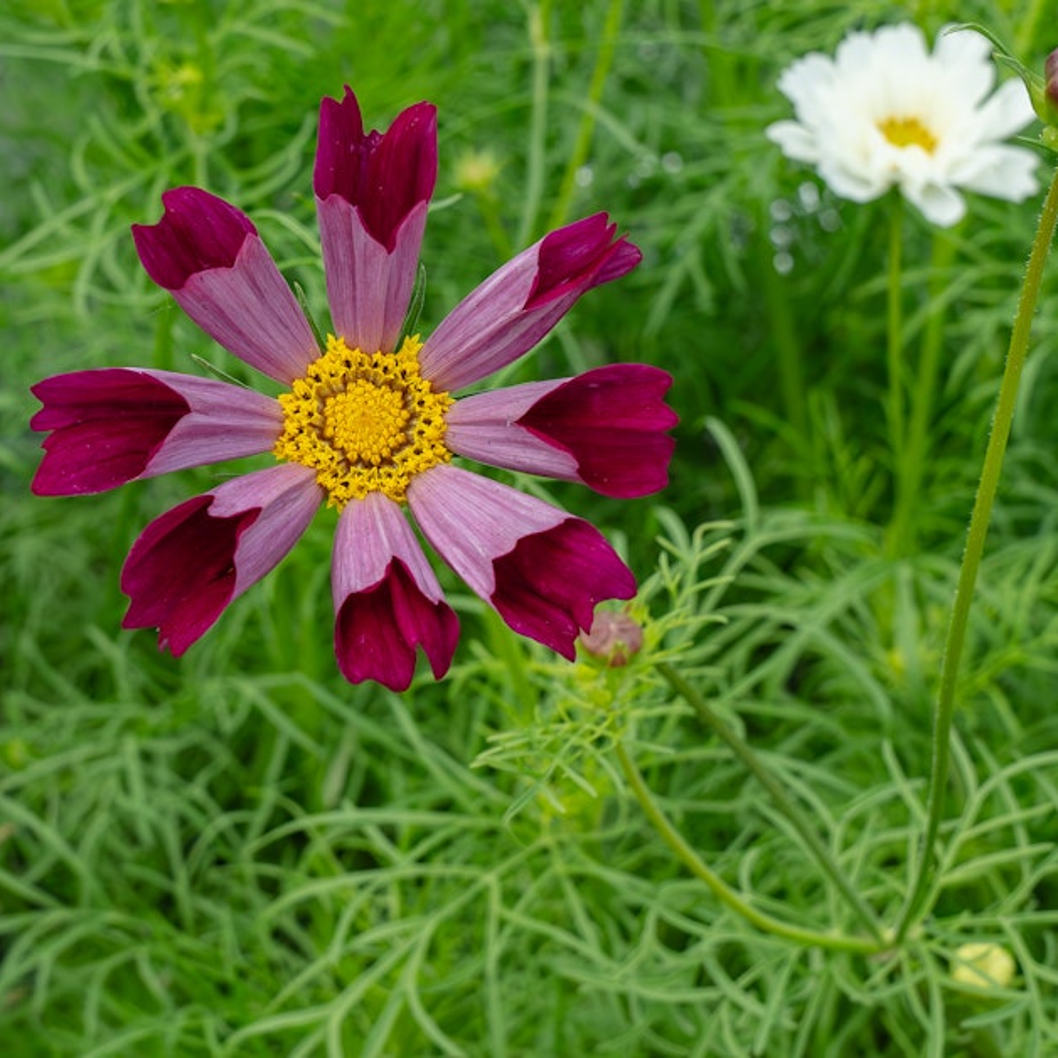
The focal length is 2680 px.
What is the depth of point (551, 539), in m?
0.29
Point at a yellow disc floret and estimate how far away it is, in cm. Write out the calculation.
Pixel: (364, 422)
Opposite edges: (278, 435), (452, 403)
Span in pixels = √((452 - 278)² + (435 - 403)²) = 177 px
True span ≈ 2.0 cm
Depth = focal length × true span / span in pixels = 2680 × 2.0 / 177 = 30.3 cm
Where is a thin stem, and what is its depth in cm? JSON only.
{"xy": [983, 536], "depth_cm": 28.8}
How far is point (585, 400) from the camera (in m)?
0.29
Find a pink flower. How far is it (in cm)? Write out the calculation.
Pixel: (366, 420)
Opposite edges: (44, 383), (669, 462)
Span in pixels = √((669 - 44)² + (462 - 383)²) = 630 px
True span ≈ 7.0 cm
Depth = focal length × true span / span in pixels = 2680 × 7.0 / 630 = 29.8 cm
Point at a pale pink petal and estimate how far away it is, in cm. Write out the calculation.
Pixel: (144, 427)
Opposite edges: (32, 427), (278, 413)
Span in pixels = √((278 - 32)² + (427 - 413)²) = 246 px
True span ≈ 2.7 cm
Depth = focal length × true span / span in pixels = 2680 × 2.7 / 246 = 29.4 cm
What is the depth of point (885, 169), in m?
0.41
